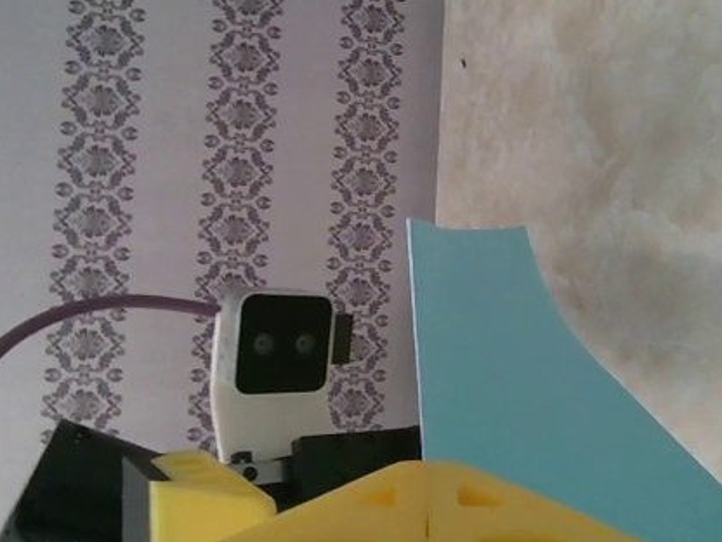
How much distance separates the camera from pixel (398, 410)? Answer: 29.2 in, roughly.
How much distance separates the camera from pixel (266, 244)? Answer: 28.0 in, roughly.
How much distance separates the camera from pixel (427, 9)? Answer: 28.7 in, roughly.
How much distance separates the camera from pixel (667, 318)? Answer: 12.4 in, roughly.
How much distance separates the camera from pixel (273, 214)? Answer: 28.0 in, roughly.
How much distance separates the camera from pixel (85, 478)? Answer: 11.7 in, roughly.
